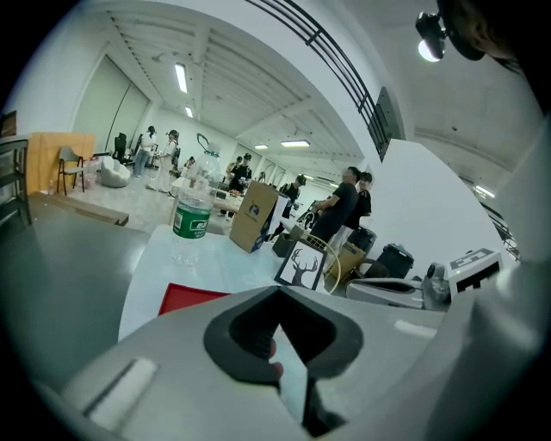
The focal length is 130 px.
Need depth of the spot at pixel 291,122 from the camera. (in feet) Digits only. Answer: 8.3
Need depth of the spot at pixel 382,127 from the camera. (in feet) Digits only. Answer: 7.3
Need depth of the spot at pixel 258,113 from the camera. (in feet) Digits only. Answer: 8.7
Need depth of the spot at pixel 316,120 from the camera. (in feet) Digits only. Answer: 6.8
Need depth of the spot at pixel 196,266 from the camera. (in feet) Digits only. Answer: 1.1
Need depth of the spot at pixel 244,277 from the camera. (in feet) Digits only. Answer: 1.2
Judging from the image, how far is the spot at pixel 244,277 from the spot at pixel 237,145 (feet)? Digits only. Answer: 17.8
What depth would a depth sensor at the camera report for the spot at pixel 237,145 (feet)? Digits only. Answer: 14.9
